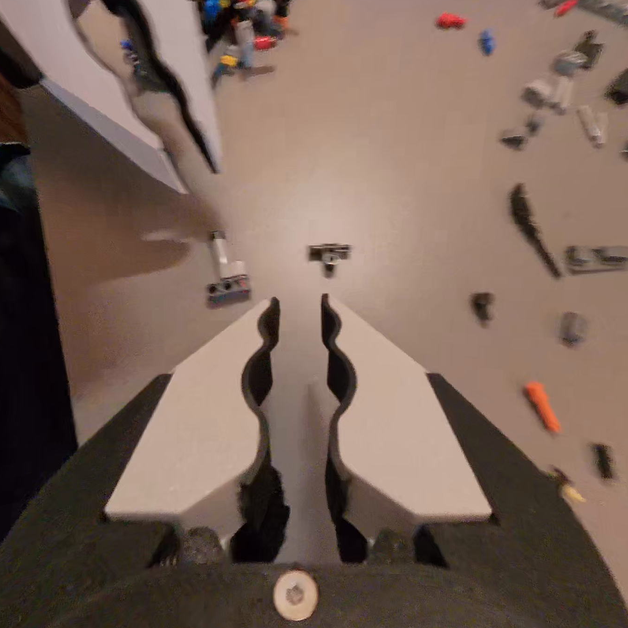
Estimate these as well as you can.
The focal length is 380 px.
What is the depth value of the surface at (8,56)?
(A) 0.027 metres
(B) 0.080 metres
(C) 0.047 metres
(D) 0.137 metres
(D)
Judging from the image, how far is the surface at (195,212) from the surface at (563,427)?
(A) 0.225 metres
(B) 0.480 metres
(A)
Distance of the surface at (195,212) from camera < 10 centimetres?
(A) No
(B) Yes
(A)
